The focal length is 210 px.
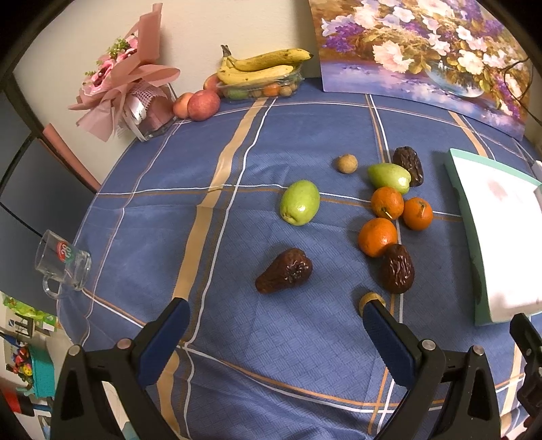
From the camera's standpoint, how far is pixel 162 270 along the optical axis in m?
0.235

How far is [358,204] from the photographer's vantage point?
0.712 ft

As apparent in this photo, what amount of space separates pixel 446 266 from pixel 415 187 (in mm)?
105

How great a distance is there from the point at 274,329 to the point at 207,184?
214 mm

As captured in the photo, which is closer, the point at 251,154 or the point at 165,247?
the point at 165,247

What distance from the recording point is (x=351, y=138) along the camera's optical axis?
0.264m

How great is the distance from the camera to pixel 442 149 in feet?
0.731

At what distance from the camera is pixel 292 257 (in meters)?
0.179

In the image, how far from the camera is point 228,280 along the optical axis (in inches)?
8.31

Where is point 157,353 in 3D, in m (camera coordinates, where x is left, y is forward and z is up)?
(0.048, 0.066, -0.047)

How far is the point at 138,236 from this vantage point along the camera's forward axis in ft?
0.893

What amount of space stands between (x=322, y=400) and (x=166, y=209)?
309 millimetres

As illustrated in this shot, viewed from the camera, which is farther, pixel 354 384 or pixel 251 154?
pixel 251 154

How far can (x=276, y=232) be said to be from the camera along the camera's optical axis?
0.733 feet

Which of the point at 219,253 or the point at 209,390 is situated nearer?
the point at 209,390

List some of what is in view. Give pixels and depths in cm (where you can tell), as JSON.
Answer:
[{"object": "dark date", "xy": [285, 271], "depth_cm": 17.7}, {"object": "blue cloth", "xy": [203, 169], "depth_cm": 30.0}, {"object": "green fruit", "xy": [300, 206], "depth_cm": 19.9}, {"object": "small nut", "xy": [368, 298]}]

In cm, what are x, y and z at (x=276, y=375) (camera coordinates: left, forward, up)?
(-0.2, 15.8, -12.3)

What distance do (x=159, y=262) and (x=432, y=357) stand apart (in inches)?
11.15
